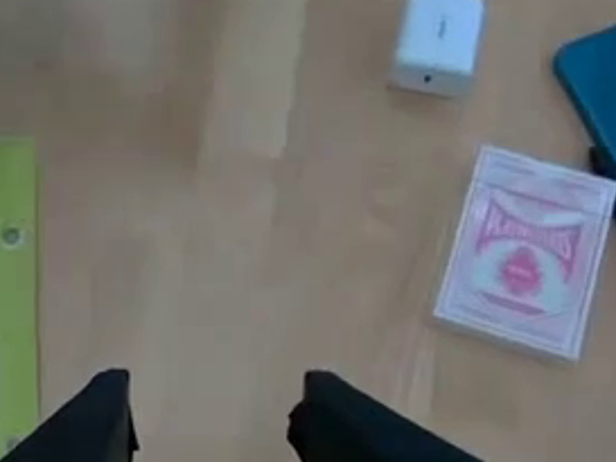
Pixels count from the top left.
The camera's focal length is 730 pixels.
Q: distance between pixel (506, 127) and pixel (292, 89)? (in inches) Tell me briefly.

That's roughly 4.4 inches.

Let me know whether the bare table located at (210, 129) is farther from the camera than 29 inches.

no

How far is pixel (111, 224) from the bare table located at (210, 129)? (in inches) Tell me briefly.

Roughly 2.9 inches.

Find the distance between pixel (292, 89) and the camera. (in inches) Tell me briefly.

About 16.1 inches from the camera.

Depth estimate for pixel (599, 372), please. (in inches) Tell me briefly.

Looks like 15.0 inches.

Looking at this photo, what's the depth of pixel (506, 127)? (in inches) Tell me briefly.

It's 16.3 inches away.

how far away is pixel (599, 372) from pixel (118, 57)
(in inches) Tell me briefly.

The distance is about 11.5 inches.

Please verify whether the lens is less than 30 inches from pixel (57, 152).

yes

